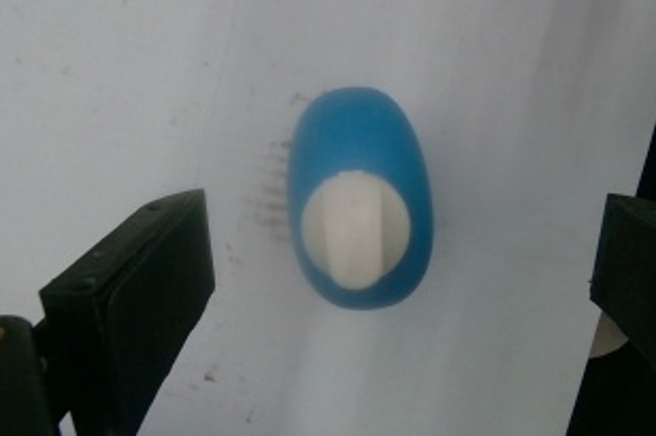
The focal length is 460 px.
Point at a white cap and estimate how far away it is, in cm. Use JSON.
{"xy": [356, 224], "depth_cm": 13.1}
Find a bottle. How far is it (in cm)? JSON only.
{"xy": [365, 194], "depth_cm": 13.4}
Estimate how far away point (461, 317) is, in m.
0.325
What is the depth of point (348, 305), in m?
0.166
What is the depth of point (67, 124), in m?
0.337
